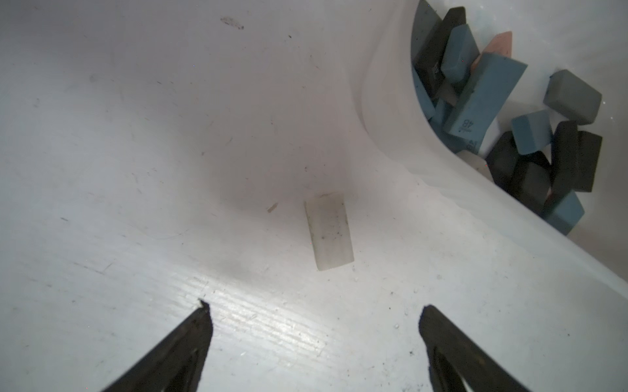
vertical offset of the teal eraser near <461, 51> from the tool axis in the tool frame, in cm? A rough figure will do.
up by 10
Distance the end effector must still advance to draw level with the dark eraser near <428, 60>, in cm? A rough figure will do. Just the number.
10
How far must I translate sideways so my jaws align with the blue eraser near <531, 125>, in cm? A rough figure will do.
right by 15
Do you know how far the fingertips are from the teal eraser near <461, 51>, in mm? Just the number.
160
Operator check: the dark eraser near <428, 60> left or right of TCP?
right
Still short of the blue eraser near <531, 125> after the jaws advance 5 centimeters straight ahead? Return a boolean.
true
